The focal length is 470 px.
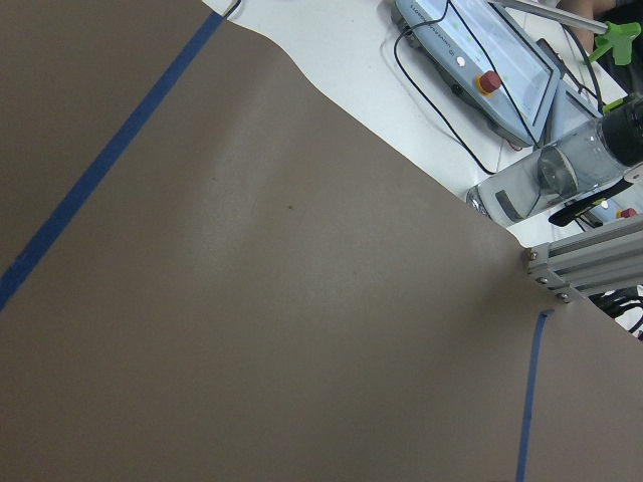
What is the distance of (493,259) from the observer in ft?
1.486

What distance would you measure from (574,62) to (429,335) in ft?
2.667

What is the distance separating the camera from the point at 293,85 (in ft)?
1.273

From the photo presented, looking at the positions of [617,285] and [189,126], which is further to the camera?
[617,285]

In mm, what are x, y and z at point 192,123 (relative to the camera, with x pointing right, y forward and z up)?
(-91, 328, 85)

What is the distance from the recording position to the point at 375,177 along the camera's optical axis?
0.405 meters

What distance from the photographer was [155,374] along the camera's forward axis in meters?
0.267

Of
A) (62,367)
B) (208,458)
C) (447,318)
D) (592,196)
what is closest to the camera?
(62,367)

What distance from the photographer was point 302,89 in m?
0.392

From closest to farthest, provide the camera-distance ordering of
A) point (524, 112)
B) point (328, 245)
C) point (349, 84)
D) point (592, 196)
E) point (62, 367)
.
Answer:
point (62, 367)
point (328, 245)
point (592, 196)
point (349, 84)
point (524, 112)

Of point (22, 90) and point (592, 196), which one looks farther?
point (592, 196)

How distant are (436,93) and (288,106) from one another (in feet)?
1.176

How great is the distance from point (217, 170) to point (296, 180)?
63mm

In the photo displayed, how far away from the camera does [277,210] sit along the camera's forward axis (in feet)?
1.127

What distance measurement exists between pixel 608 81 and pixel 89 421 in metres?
1.140

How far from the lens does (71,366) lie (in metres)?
0.247

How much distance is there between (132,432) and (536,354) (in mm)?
362

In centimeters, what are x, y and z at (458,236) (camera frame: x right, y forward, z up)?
(12.8, 43.8, 0.7)

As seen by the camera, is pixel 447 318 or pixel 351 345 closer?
pixel 351 345

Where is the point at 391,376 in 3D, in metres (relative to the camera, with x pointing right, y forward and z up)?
(0.052, 0.352, -0.100)

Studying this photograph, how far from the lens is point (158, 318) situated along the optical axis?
0.277 meters

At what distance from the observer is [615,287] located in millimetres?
440

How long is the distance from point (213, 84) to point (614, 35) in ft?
2.809
